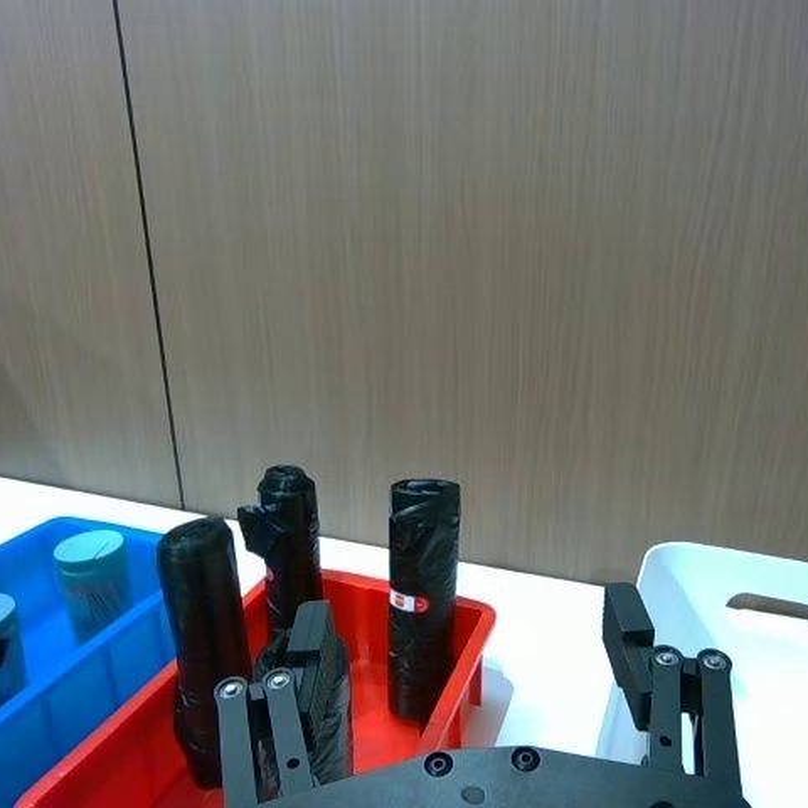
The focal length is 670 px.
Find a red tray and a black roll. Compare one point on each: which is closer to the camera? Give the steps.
Red tray: pixel (128, 765), depth ≈ 36.6 cm
Black roll: pixel (425, 517), depth ≈ 41.5 cm
Comparison: 36.6 < 41.5
Closer: red tray
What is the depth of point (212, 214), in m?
0.631
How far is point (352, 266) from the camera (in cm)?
60.3
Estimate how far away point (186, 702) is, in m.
0.382
